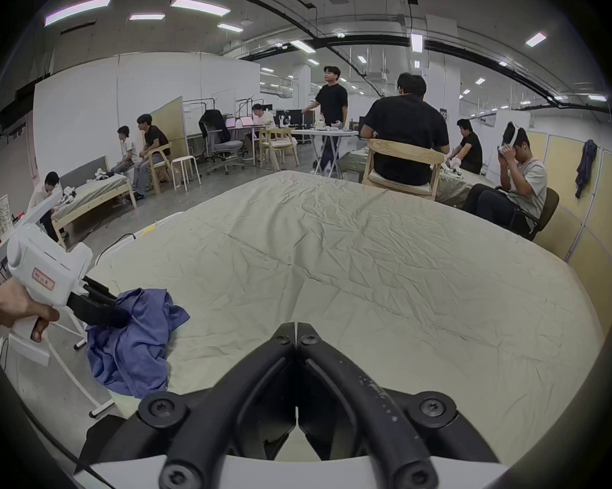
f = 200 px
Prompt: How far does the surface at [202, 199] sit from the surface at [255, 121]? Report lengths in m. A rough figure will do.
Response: ~2.3 m

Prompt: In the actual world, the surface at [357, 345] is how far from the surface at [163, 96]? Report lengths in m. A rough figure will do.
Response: ~5.3 m

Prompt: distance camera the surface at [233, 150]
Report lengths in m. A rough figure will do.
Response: ~2.9 m

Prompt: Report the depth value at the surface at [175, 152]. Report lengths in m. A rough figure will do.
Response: ~2.4 m

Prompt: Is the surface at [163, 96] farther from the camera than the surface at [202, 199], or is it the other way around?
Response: the surface at [163, 96]

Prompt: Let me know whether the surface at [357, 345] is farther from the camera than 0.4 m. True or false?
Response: false

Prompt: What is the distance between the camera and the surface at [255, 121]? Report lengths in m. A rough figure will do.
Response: ~3.3 m

